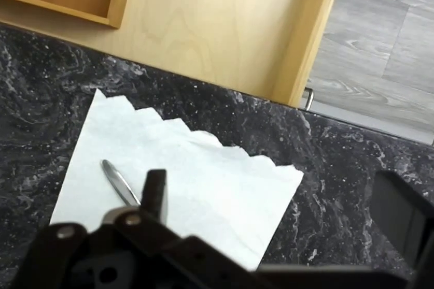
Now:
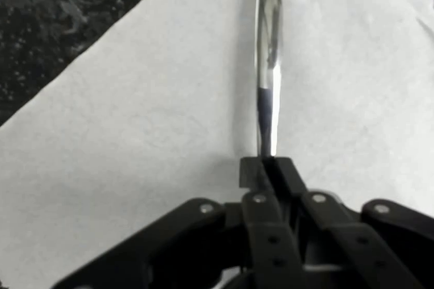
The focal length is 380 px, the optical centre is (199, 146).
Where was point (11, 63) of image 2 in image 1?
[6, 231]
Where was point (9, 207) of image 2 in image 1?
out of view
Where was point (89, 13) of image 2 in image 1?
[33, 197]
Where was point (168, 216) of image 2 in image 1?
on the gripper
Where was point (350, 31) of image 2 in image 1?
[160, 160]
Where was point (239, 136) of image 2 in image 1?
hidden
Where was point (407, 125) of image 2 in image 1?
[207, 192]
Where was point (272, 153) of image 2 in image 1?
hidden
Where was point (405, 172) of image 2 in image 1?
[216, 213]
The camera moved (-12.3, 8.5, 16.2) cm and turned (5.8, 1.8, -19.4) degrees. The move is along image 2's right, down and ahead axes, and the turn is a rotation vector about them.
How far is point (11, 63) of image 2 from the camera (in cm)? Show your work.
Match in image 1: (6, 231)
Lens distortion: small
Corrected for the turn = (6, 231) rotated by (-5.8, -1.8, 19.4) degrees = (-38, 199)
Parallax in y = 199 − 63 = 136 px
Pixels from centre = 199 − 146 = 53 px
Depth = (focal length × move down − pixels from centre × move ahead) / parallax = (380 × 8.5 − 53 × 16.2) / 136 = (3230 − 858.6) / 136 = 2371.4 / 136 = 17.4 cm
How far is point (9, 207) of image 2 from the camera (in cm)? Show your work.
Match in image 1: out of view, so can't triangulate
Depth ≈ 18.5 cm
